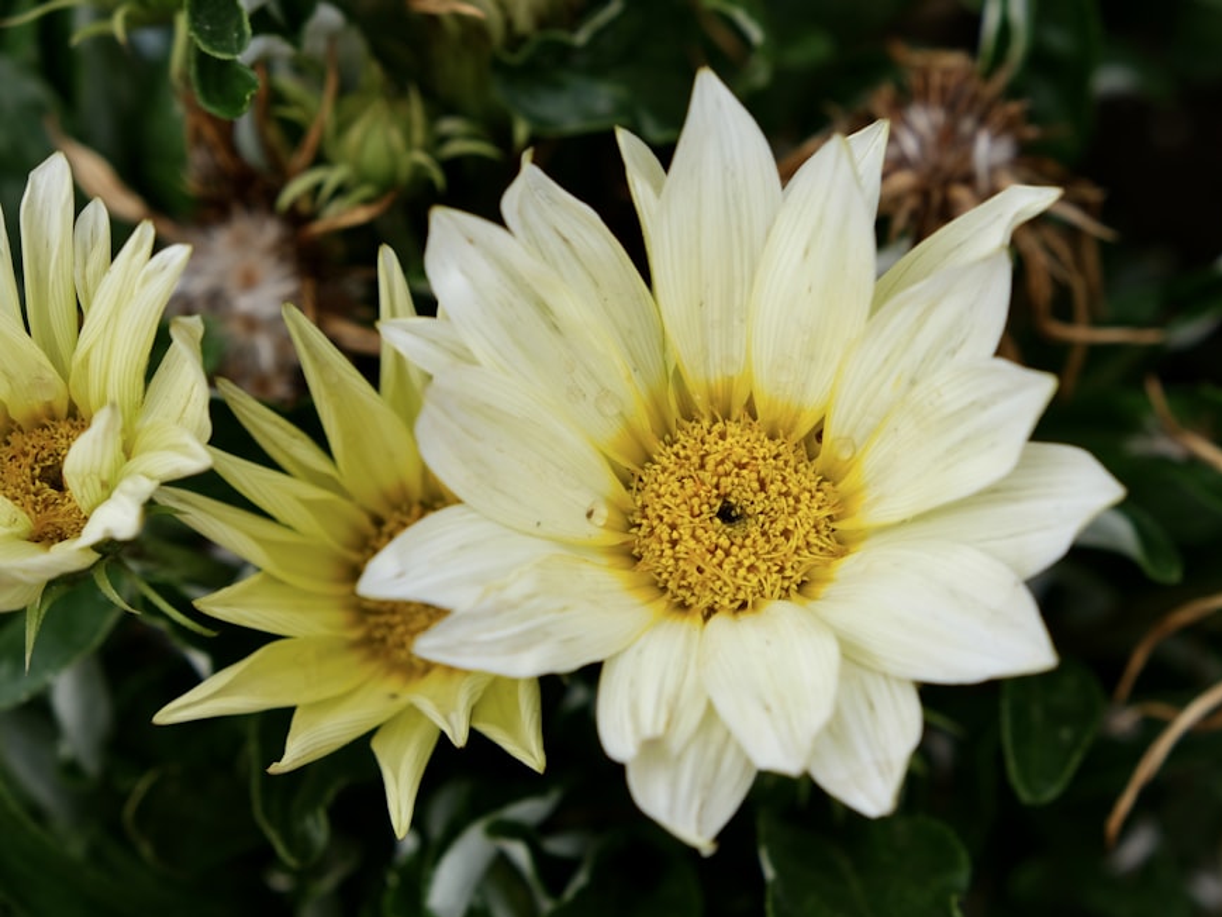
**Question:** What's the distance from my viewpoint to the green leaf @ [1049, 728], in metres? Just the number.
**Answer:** 0.256

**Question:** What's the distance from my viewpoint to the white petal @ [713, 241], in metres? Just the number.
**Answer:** 0.221

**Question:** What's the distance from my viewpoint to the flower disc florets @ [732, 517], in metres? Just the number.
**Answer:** 0.229

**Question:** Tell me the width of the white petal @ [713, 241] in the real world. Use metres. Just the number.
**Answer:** 0.011

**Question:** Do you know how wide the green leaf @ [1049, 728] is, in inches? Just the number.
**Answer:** 0.4

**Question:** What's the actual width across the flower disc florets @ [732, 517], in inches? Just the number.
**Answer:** 0.8

